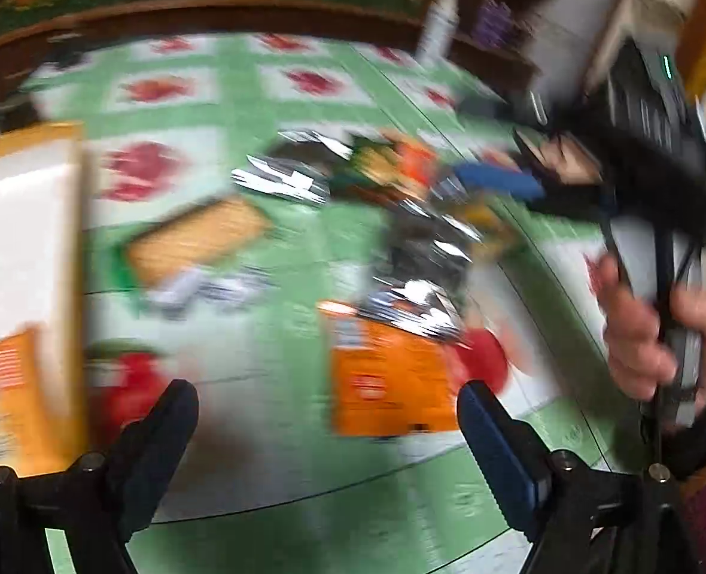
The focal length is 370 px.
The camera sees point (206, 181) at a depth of 27.2 centimetres.
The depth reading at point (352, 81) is 48.5 centimetres.
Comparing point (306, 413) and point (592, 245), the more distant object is point (592, 245).
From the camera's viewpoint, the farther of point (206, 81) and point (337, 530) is point (206, 81).
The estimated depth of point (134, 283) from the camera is 18.4 centimetres.
